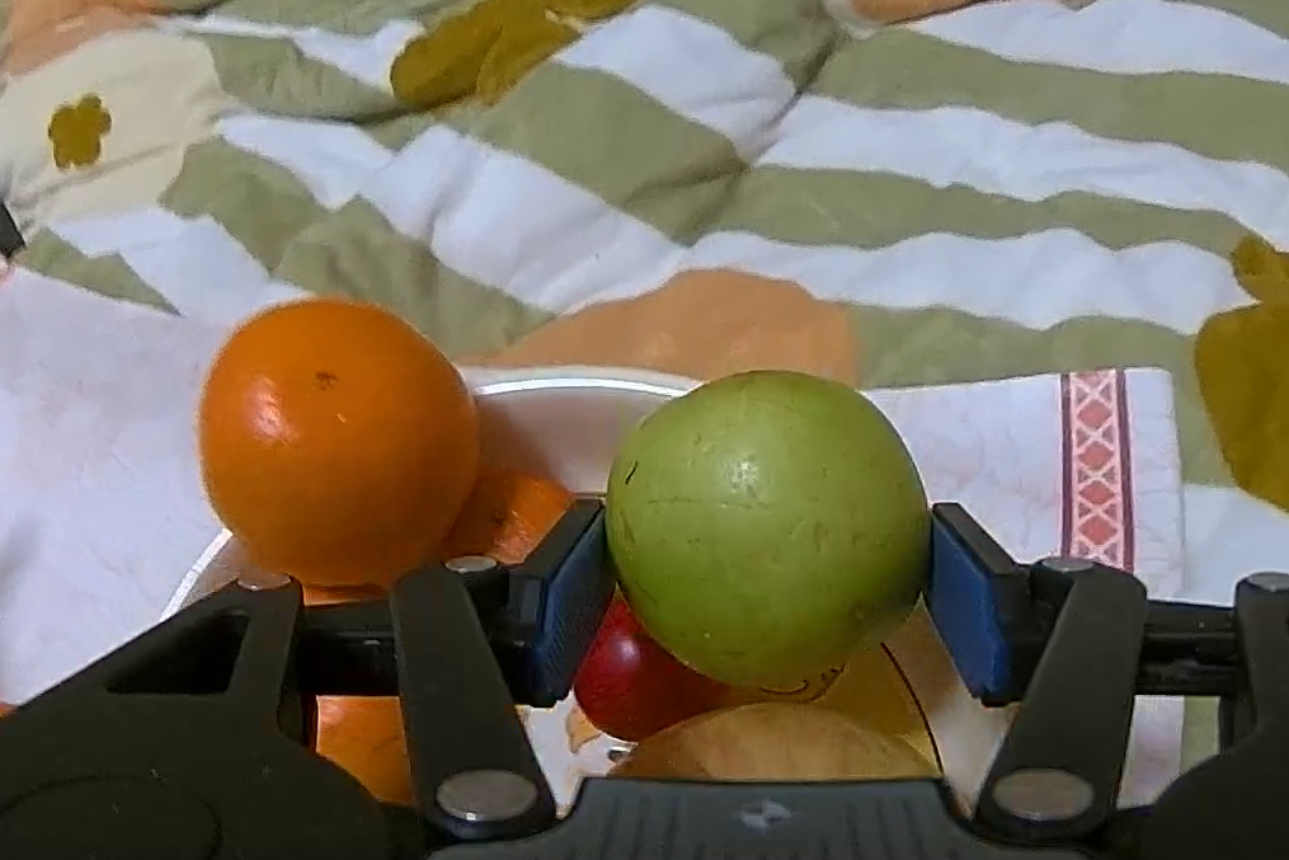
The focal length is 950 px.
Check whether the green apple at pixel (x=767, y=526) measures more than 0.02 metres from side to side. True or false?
true
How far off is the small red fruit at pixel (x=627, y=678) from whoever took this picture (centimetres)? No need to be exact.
17 centimetres
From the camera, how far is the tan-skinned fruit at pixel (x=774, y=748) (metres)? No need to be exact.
0.12 metres
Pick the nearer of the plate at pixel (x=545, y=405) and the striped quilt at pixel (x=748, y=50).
the plate
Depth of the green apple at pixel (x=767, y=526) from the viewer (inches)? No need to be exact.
5 inches
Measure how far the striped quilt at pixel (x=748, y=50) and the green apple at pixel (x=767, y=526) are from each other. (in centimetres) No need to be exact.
50 centimetres
